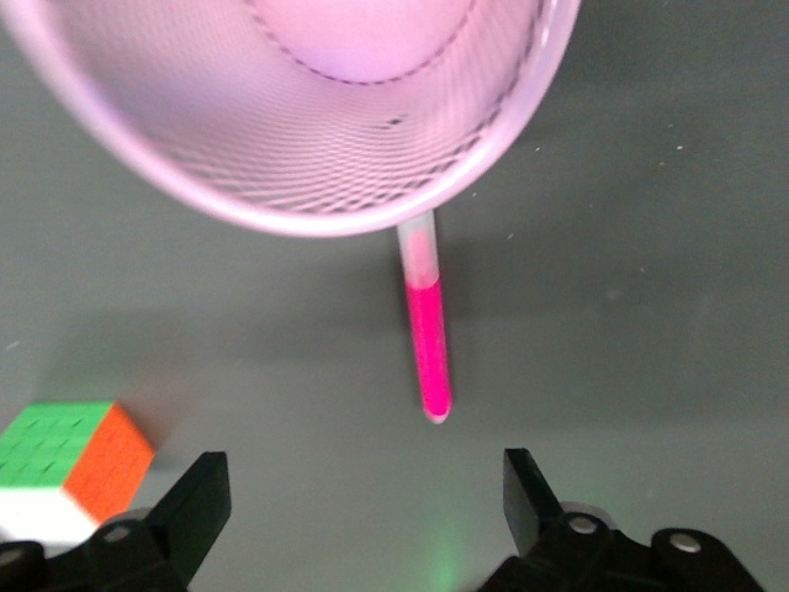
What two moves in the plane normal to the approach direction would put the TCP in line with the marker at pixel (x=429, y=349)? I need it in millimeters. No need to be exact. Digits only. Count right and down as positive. (+26, -31)
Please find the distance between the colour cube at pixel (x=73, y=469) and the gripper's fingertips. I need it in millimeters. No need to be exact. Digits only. 200
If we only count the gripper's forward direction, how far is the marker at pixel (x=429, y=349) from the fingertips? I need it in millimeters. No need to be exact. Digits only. 80
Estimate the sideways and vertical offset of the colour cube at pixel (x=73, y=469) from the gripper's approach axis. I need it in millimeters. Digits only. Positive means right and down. (-171, +40)
